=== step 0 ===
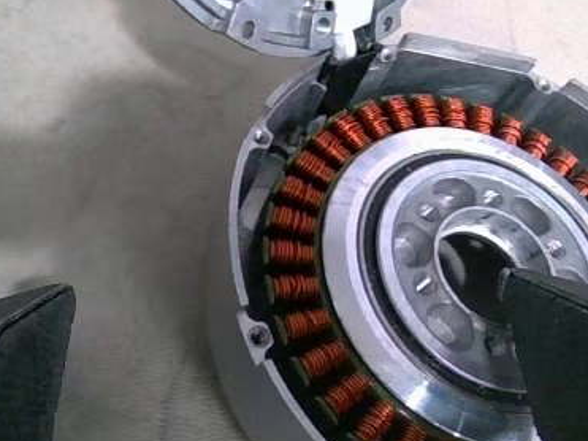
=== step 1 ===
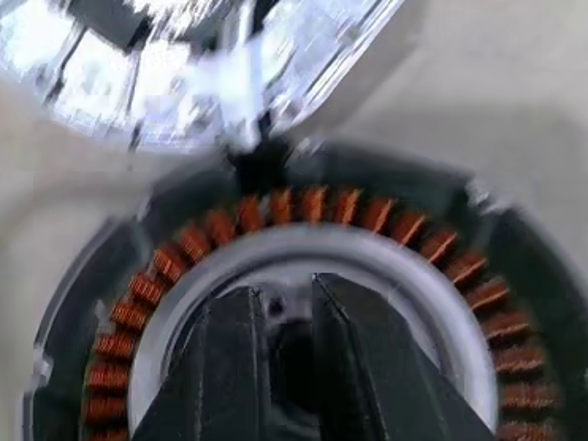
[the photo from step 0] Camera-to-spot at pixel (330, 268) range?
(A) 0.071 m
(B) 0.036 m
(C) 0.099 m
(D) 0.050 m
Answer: C
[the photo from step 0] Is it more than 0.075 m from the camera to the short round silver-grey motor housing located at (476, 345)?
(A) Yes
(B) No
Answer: A
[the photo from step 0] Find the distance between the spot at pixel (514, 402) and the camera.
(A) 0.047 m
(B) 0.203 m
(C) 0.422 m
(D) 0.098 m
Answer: D
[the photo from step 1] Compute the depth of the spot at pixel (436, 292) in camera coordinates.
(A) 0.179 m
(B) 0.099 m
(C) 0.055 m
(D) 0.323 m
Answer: B
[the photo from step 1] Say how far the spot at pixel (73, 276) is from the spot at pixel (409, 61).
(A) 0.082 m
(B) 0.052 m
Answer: A
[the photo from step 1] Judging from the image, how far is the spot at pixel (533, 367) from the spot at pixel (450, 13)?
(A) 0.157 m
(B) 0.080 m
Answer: B
